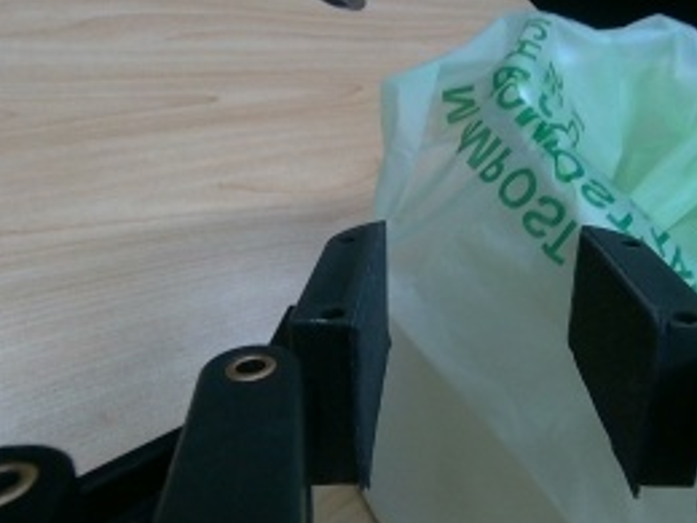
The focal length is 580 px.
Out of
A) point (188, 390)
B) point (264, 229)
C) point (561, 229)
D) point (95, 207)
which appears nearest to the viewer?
point (561, 229)

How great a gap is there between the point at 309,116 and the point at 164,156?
9.1 centimetres

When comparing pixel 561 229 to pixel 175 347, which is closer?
pixel 561 229

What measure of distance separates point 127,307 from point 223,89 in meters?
0.14

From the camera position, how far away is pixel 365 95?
36.7cm

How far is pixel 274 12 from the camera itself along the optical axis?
0.38m

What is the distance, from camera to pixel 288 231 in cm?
27.9

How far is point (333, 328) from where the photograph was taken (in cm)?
7.7

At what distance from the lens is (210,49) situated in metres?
0.34

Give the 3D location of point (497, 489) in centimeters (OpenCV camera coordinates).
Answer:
(4.3, 6.6, 16.3)

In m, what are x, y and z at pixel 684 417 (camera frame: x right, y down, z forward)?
(0.045, 0.021, 0.072)

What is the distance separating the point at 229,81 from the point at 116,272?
0.14m

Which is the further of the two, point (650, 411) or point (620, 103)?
point (620, 103)

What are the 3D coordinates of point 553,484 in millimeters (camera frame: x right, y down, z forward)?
(53, 57, 143)

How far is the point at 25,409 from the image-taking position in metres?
0.20

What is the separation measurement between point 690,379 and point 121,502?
0.07 m

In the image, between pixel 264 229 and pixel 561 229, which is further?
pixel 264 229

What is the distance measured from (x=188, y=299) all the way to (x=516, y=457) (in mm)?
144

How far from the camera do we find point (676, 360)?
7.0cm

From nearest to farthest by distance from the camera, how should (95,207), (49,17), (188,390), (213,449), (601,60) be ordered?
(213,449), (601,60), (188,390), (95,207), (49,17)

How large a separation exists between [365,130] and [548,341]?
241mm

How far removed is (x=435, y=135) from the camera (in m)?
0.14

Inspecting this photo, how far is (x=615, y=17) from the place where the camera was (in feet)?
4.09
